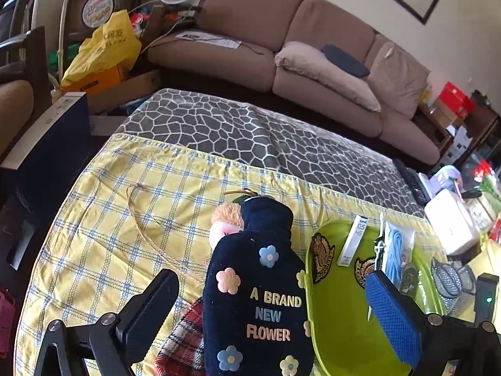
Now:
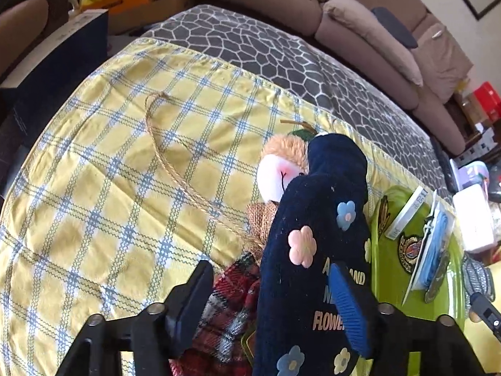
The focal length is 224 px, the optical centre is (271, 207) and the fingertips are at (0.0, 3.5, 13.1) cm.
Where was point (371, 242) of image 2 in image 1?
[305, 272]
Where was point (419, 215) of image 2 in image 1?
[368, 239]
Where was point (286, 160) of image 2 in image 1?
[228, 223]
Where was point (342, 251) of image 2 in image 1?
[270, 282]
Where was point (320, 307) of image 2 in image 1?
[253, 322]
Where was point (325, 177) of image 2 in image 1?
[245, 232]
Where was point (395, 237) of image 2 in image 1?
[348, 263]
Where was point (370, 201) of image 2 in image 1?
[306, 240]
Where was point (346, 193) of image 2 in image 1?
[268, 240]
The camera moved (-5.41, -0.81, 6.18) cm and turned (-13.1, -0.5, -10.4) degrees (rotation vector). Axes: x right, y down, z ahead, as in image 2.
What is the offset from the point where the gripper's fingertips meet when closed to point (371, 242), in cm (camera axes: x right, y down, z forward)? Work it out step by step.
In image 1: (305, 272)
Lens distortion: too large to triangulate
Estimated depth ≈ 16.6 cm
Right of the camera ≈ 8.1 cm
Down from the camera ≈ 2.8 cm
Offset = (right, down, depth) − fingertips = (8.1, 2.8, 16.6) − (0.0, 3.5, 13.1) = (8.1, -0.7, 3.5) cm
Between the fingers? no
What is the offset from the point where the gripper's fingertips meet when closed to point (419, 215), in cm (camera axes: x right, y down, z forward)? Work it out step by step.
In image 1: (368, 239)
Lens distortion: too large to triangulate
Estimated depth ≈ 24.6 cm
Right of the camera ≈ 19.3 cm
Down from the camera ≈ 1.1 cm
Offset = (right, down, depth) − fingertips = (19.3, 1.1, 24.6) − (0.0, 3.5, 13.1) = (19.3, -2.4, 11.5) cm
Between the fingers? no
